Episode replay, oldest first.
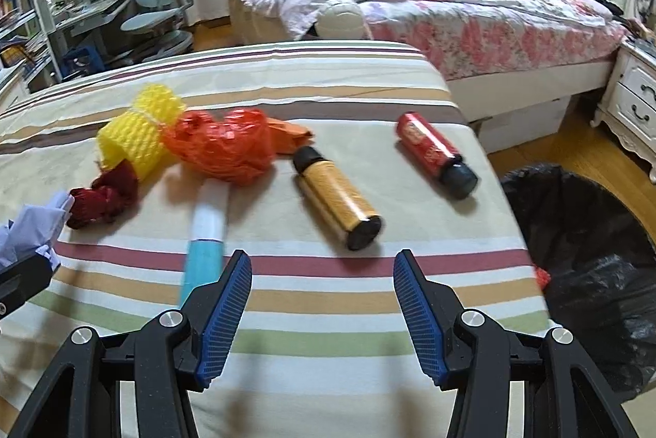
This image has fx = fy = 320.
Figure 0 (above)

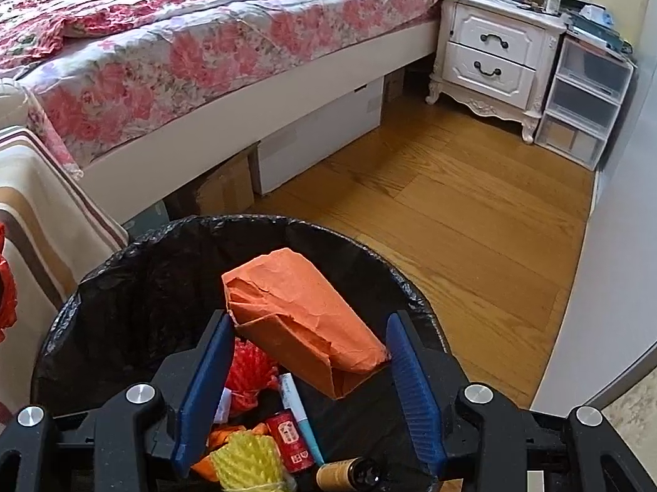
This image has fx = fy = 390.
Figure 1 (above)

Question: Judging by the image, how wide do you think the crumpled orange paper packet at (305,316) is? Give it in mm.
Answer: Approximately 29mm.

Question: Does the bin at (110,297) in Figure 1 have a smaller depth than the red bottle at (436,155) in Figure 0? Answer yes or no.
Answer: No.

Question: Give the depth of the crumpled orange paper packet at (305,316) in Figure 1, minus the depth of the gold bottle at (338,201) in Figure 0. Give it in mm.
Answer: -56mm.

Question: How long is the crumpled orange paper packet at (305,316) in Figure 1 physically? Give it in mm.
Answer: Approximately 52mm.

